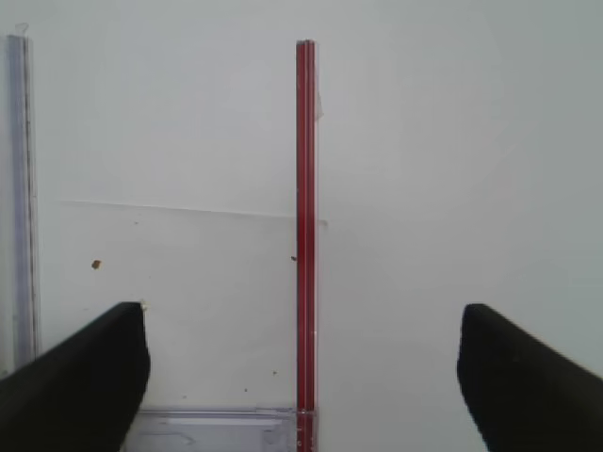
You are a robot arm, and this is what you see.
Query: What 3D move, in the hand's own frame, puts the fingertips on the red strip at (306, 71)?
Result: 0.3 cm to the right; 5.2 cm up; 17.3 cm forward
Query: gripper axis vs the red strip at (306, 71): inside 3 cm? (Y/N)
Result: N
